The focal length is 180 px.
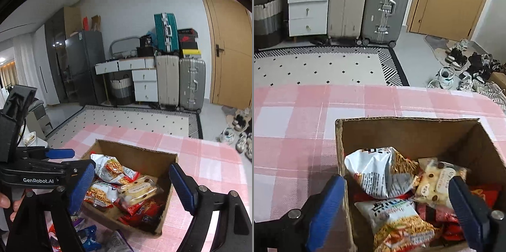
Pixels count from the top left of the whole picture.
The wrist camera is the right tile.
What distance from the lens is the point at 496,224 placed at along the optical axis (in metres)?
0.060

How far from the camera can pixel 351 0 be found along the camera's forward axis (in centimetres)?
152.0

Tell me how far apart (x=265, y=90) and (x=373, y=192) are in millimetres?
419

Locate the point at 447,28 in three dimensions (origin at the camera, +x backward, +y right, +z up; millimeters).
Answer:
(-2314, 973, 1456)

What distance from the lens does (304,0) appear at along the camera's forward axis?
1.394 meters

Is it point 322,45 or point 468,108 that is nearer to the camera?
point 468,108

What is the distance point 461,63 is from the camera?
1.850 m

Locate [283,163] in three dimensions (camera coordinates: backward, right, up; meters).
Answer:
(-0.311, -0.185, -0.070)

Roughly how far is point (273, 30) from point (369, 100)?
186.9 cm

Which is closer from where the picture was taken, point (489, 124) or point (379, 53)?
point (489, 124)

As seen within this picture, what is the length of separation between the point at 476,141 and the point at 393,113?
20.8cm

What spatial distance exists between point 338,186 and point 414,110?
14.77 inches

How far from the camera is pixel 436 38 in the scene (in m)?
2.396

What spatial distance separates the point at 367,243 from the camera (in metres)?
0.237

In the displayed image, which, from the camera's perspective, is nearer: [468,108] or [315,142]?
[315,142]

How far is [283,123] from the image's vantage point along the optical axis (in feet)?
1.220

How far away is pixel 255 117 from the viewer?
1.212 feet

